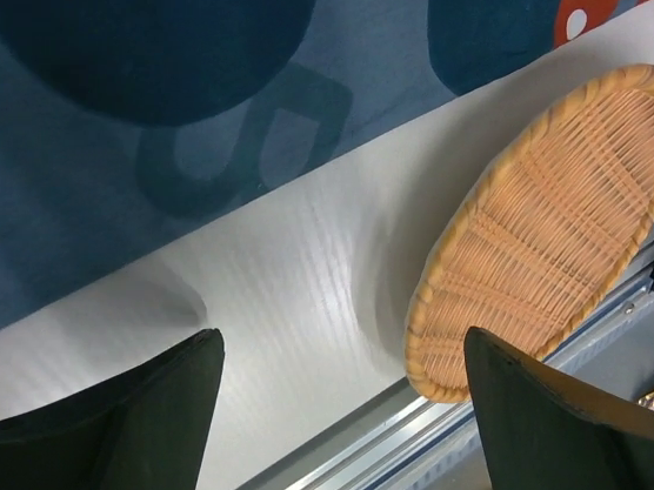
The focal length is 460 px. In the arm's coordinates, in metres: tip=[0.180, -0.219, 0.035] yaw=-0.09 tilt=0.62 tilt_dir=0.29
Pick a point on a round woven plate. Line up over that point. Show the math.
Round woven plate: pixel (561, 210)
Going straight down, the gripper lands at: (301, 297)
Error right in the picture ~ 0.142 m
Error up in the picture ~ -0.004 m
Picture right, in the arm's axes = (cos(yaw), sin(yaw)) = (cos(-0.09), sin(-0.09)) = (0.996, -0.090)
Picture up, in the arm's axes = (-sin(yaw), cos(yaw)) = (0.090, 0.996)
Move = error right * picture right + error up * picture up = 0.142 * (0.996, -0.090) + (-0.004) * (0.090, 0.996) = (0.141, -0.017) m
New position = tip + move = (0.180, -0.219) + (0.141, -0.017) = (0.321, -0.236) m
Length of the move = sqrt(0.141**2 + (-0.017)**2) = 0.142 m
Lined up already (within 0.02 m)? 0.142 >= 0.02, so no
